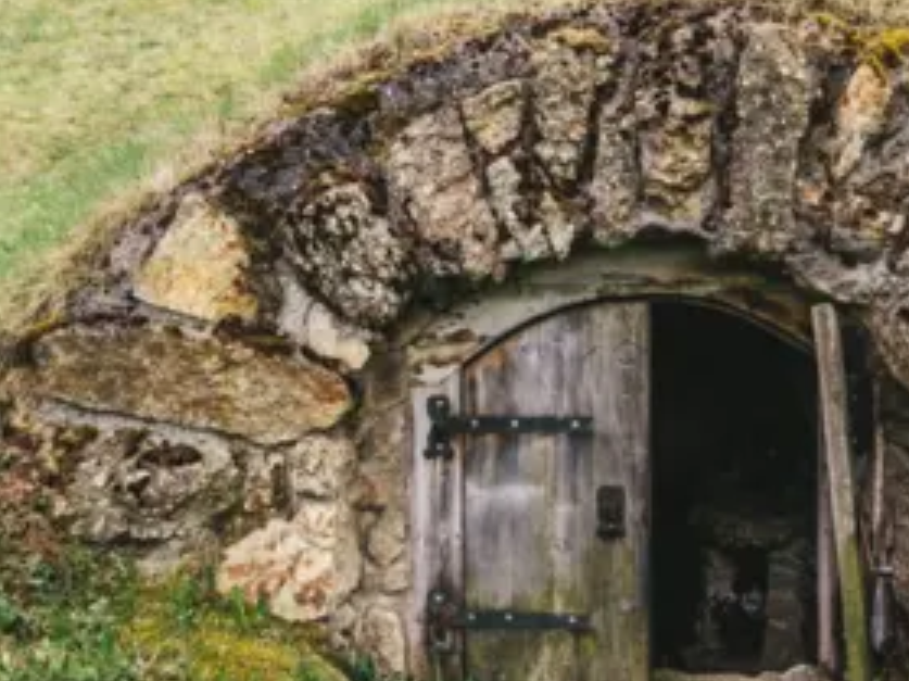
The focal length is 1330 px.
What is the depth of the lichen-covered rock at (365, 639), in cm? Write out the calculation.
Opposite edges: (381, 594), (381, 672)
Actual size ≈ 31.6 cm
Size in pixels = 672 - 594 = 78 px
Distance = focal length × actual size / size in pixels = 1330 × 31.6 / 78 = 538.8 cm
